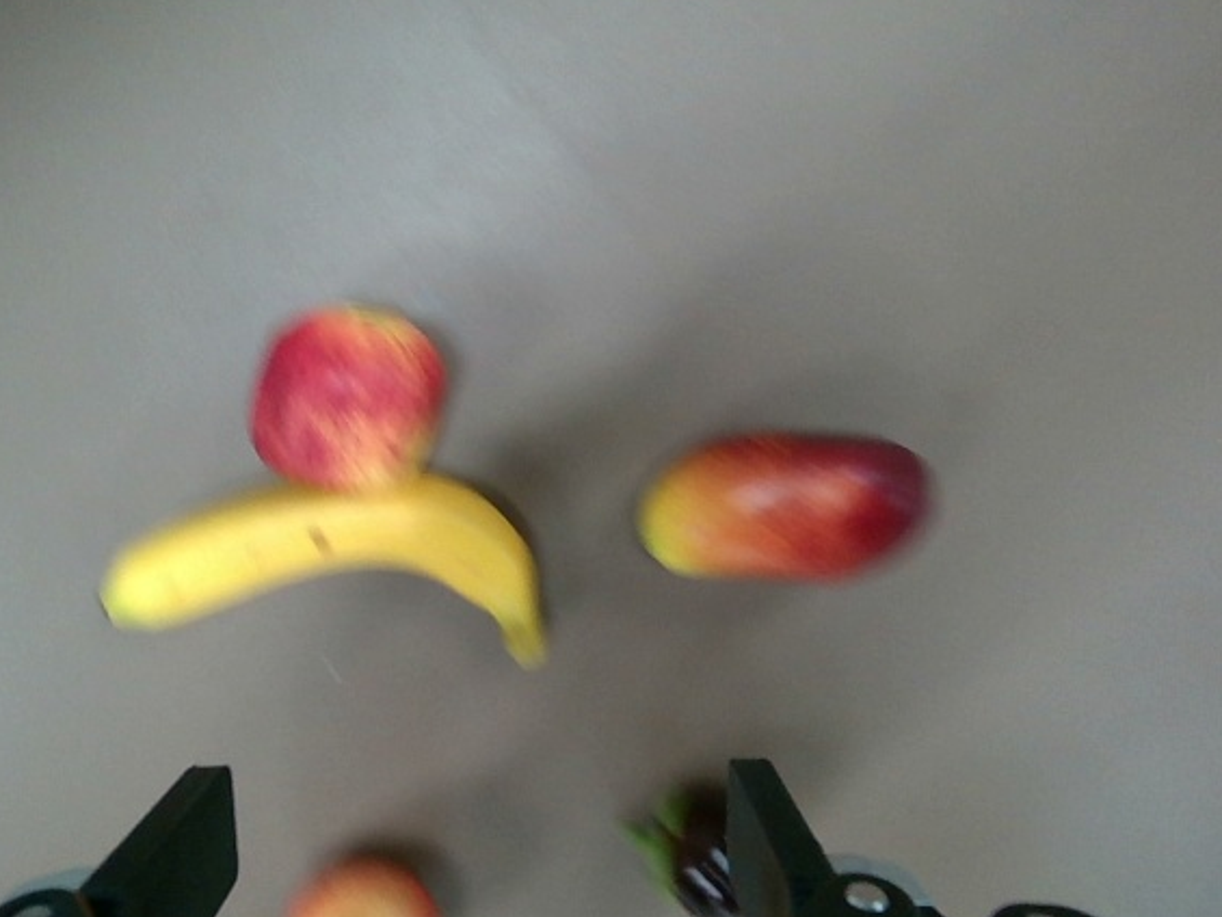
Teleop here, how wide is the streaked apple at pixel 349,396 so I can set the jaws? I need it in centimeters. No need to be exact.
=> My estimate is 7 cm.
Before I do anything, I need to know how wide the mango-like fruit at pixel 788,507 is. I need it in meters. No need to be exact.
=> 0.06 m
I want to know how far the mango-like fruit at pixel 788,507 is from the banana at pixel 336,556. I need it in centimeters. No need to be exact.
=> The distance is about 19 cm.
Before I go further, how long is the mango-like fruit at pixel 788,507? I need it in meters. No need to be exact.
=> close to 0.12 m
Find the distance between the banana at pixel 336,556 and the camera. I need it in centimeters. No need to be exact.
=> 35 cm, roughly.
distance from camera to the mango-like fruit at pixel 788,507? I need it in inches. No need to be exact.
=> That's 13 in.
